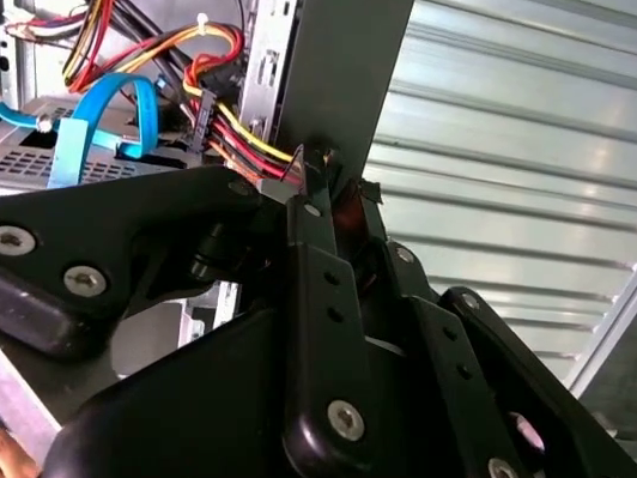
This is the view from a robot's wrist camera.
<question>Which one's nearer, the spot at pixel <26, 331> or the spot at pixel <271, 169>?</question>
<answer>the spot at pixel <26, 331></answer>
<question>Determine whether the spot at pixel <256, 14> or the spot at pixel <266, 363> is closer to the camera.</question>
<answer>the spot at pixel <266, 363></answer>
<question>Report the depth difference of the spot at pixel <286, 156> with respect to the spot at pixel <38, 280>. I need it in centimeters.</question>
<answer>10.0 cm</answer>
<question>What's the distance between the spot at pixel <256, 14> and the spot at pixel <38, 280> in centimeters?</question>
<answer>12.2 cm</answer>
<question>How far does the spot at pixel <588, 470> lie from the point of view of this shot in centimeters?</question>
<answer>8.3 cm</answer>
